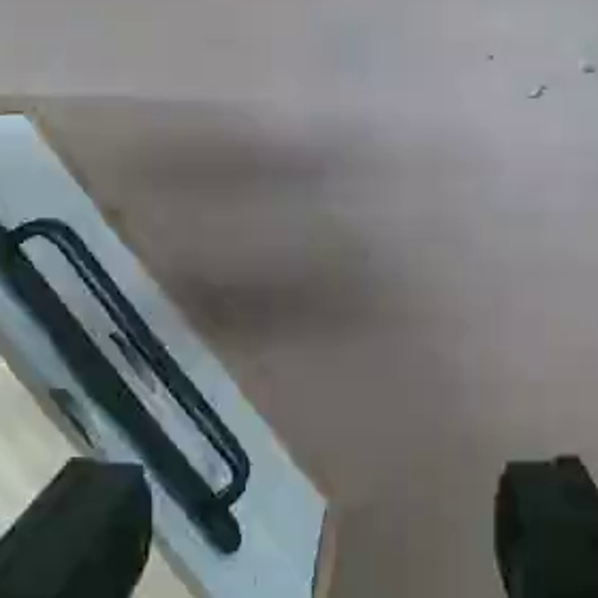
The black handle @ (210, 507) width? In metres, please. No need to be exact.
0.04 metres.
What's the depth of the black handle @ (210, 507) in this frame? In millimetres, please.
398 millimetres.
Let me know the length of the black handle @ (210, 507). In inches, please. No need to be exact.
7 inches.
